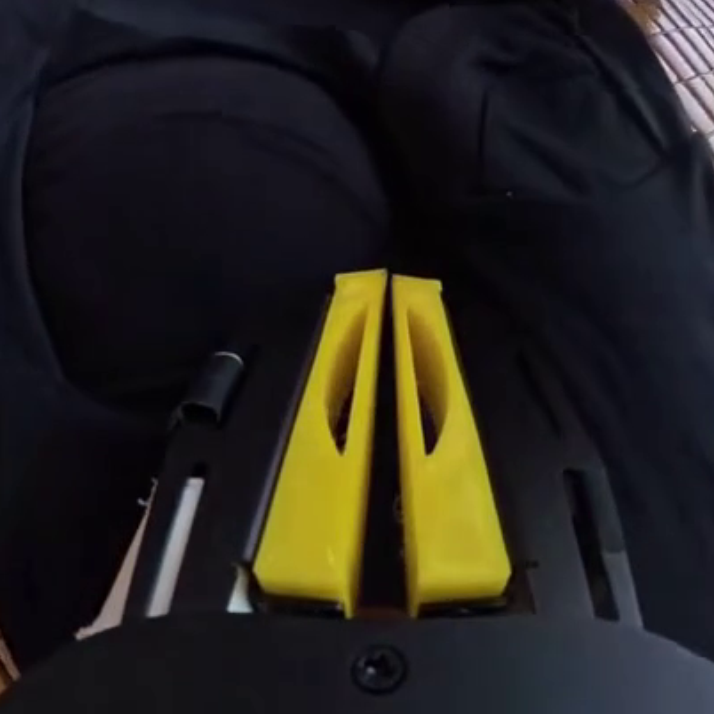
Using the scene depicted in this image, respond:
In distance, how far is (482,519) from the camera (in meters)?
0.072

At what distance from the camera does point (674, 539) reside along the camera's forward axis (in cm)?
16.2

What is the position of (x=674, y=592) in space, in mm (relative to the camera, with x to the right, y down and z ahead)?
(118, 95, 158)

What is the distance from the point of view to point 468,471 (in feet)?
0.260

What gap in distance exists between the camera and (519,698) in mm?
47

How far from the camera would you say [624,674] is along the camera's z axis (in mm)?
47

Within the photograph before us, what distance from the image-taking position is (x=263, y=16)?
0.559ft

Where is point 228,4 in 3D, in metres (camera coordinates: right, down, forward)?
(-0.056, -0.141, 0.167)

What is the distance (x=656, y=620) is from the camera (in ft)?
0.508

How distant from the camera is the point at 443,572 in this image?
0.067m

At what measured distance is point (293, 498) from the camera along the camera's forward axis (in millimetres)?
77

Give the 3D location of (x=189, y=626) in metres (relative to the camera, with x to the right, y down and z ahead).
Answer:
(-0.021, 0.033, 0.056)

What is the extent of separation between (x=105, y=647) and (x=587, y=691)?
2.22 inches
